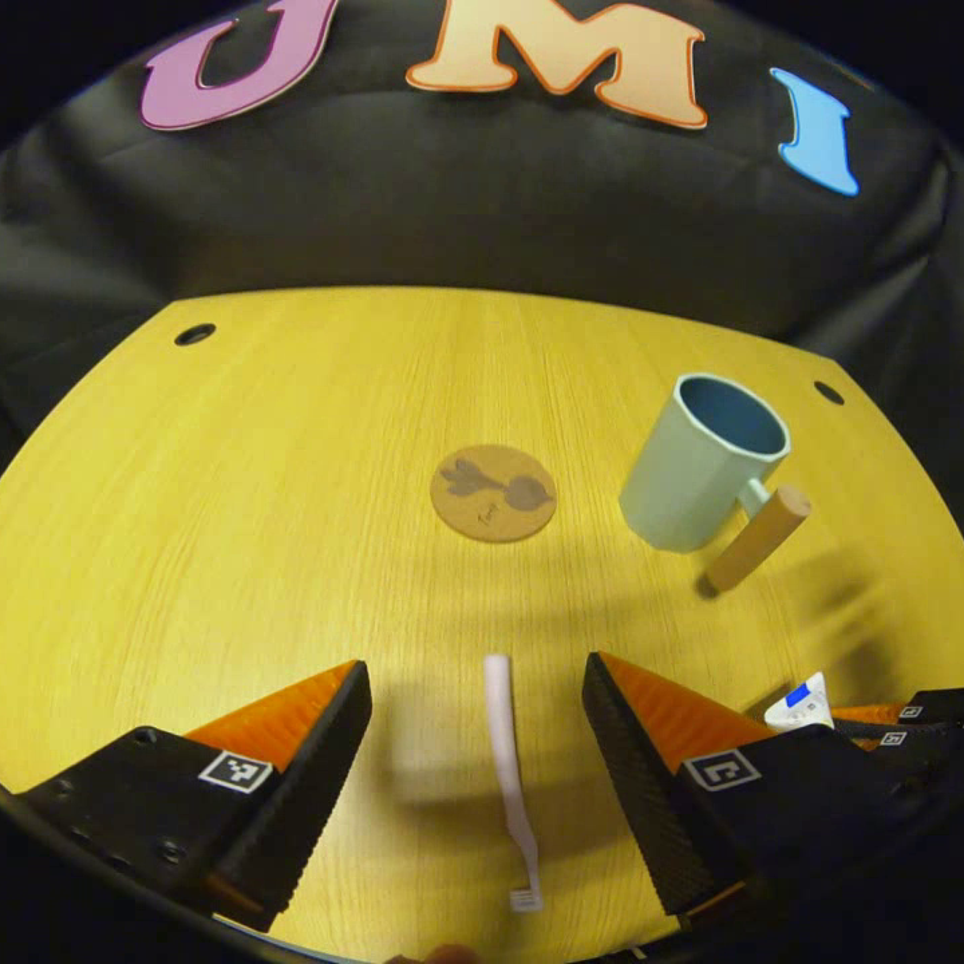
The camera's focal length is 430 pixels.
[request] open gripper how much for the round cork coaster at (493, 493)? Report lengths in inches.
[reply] My estimate is 3.2 inches.
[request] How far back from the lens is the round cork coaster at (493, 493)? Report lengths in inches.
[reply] Approximately 10.7 inches.
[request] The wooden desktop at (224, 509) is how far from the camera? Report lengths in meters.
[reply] Maybe 0.244 meters.
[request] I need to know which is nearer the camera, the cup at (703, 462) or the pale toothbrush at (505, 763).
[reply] Pretty sure it's the pale toothbrush.
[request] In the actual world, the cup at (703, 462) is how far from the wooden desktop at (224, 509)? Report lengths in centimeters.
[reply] 28.8 centimeters
